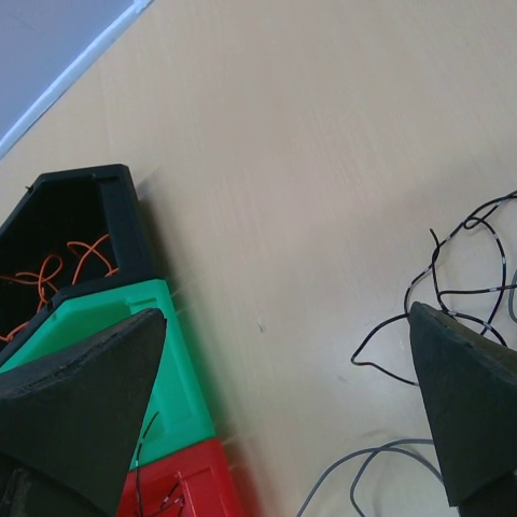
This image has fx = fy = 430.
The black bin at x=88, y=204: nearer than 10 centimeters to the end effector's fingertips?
No.
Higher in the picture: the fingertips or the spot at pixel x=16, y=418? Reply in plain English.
The fingertips are higher in the picture.
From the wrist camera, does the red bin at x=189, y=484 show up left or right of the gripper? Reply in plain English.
With respect to the fingers, the red bin at x=189, y=484 is located on the left.
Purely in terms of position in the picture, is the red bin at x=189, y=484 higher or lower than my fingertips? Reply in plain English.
The red bin at x=189, y=484 is lower in the picture.
